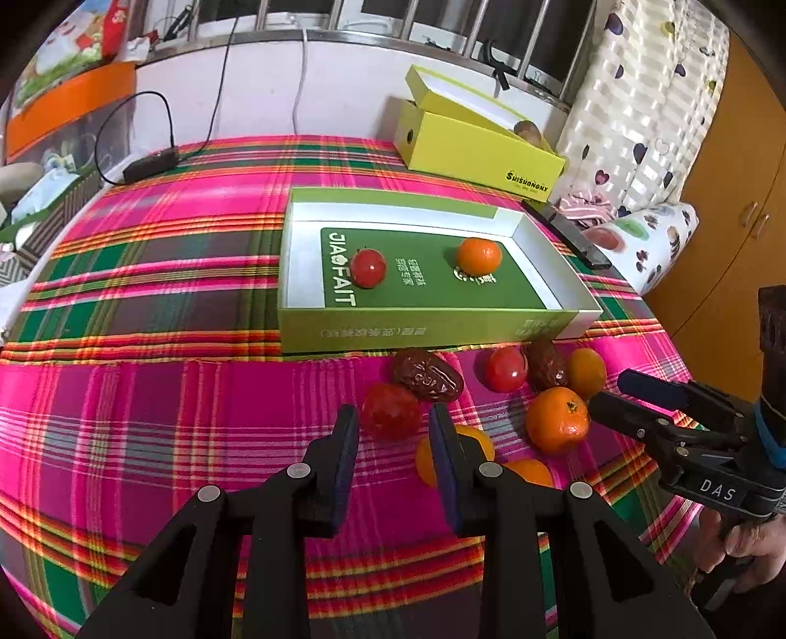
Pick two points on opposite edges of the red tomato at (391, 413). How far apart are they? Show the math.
Actual size: about 2.7 cm
Opposite edges: (388, 440), (395, 385)
Size in the image = sqrt((395 - 388)^2 + (440 - 385)^2) = 55 px
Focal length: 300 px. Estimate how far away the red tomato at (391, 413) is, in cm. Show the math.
Distance = focal length * actual size / size in the image = 300 * 2.7 / 55 = 14.7 cm
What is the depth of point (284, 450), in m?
0.133
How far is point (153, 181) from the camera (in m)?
0.279
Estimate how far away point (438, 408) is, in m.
0.113
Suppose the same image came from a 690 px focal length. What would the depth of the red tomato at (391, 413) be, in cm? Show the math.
Distance = focal length * actual size / size in the image = 690 * 2.7 / 55 = 33.9 cm
